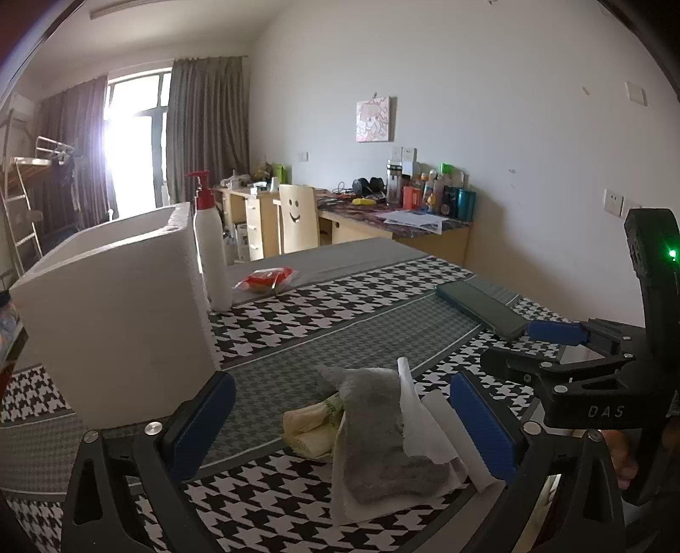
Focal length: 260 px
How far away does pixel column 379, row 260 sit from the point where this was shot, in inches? 21.5 in.
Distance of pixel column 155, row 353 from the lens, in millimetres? 158 mm.
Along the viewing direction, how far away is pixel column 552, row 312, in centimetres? 37.7 cm.
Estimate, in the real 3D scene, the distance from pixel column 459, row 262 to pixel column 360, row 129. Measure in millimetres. 1067 mm.
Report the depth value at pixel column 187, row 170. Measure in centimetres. 275.6 cm.
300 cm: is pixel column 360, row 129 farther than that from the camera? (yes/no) No.
